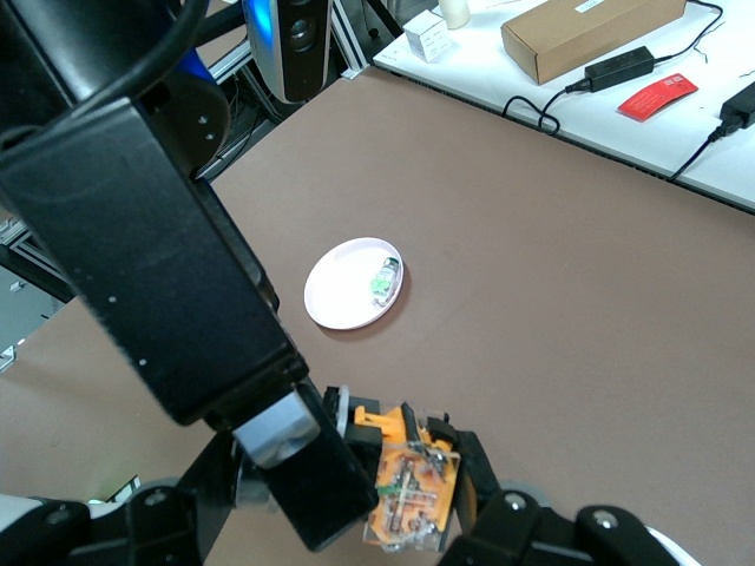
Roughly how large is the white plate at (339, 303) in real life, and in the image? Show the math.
Physical size ≈ 18.5 cm
Opposite edges: (316, 322), (392, 246)
Size in pixels = sqrt((392 - 316)^2 + (322 - 246)^2) = 107 px
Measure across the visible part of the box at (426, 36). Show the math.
Physical size ≈ 9.9 cm
Opposite edges: (410, 49), (445, 22)
Size in pixels = sqrt((445 - 410)^2 + (49 - 22)^2) = 44 px
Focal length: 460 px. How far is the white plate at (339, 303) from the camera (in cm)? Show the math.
Distance from the camera = focal length * physical size / size in pixels = 460 * 18.5 / 107 = 79.5 cm
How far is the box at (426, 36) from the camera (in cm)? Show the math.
Distance from the camera = focal length * physical size / size in pixels = 460 * 9.9 / 44 = 103.5 cm
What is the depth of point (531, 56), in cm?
88.6
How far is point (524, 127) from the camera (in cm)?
86.6
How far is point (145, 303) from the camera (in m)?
0.107
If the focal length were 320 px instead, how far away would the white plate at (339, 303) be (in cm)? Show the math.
Distance from the camera = focal length * physical size / size in pixels = 320 * 18.5 / 107 = 55.3 cm
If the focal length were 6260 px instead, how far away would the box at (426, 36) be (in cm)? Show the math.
Distance from the camera = focal length * physical size / size in pixels = 6260 * 9.9 / 44 = 1408.5 cm
